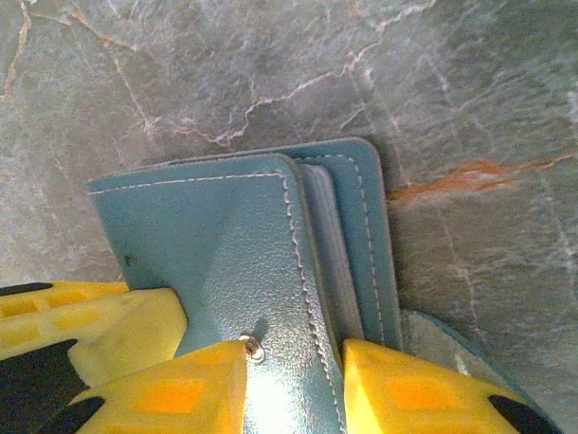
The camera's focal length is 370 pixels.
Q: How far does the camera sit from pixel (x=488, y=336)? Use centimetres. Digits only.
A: 8.1
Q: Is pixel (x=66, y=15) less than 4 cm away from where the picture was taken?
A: No
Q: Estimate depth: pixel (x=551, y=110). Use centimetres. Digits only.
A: 6.0
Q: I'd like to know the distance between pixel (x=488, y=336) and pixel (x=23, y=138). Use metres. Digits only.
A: 0.162
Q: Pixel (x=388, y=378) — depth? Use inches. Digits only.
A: 2.8
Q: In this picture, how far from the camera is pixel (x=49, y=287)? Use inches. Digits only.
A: 4.5
